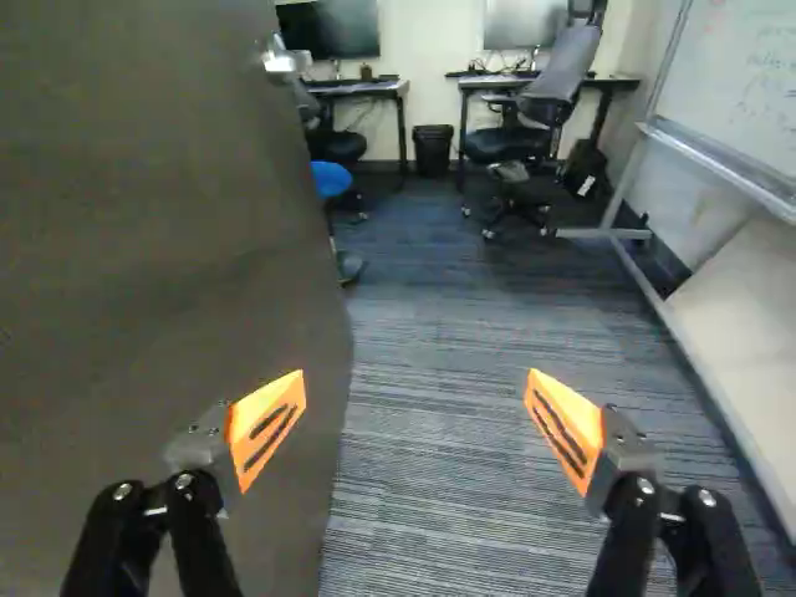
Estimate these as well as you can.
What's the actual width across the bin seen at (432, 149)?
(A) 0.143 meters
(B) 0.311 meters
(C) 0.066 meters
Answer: (B) 0.311 meters
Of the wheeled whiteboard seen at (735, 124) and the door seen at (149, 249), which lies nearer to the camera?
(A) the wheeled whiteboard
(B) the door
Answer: (B) the door
